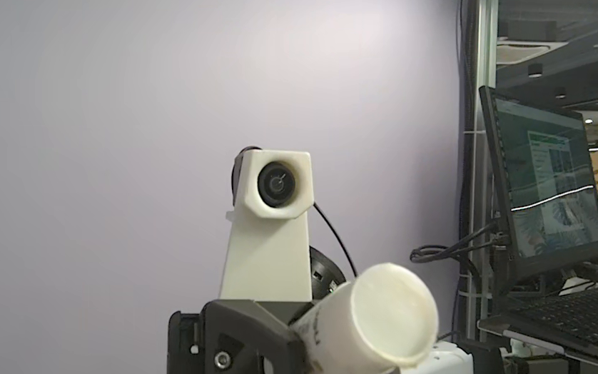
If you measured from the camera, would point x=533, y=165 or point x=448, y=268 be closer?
Point x=533, y=165.
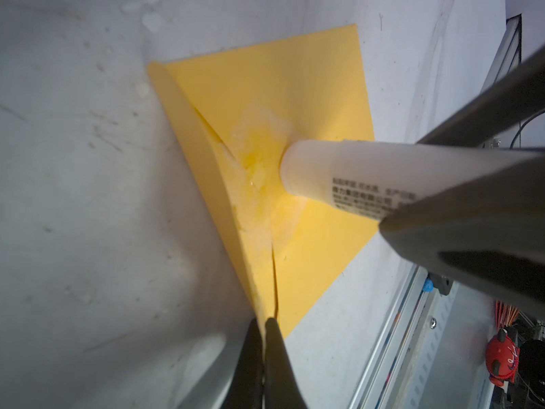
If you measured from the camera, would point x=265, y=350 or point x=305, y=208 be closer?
Point x=265, y=350.
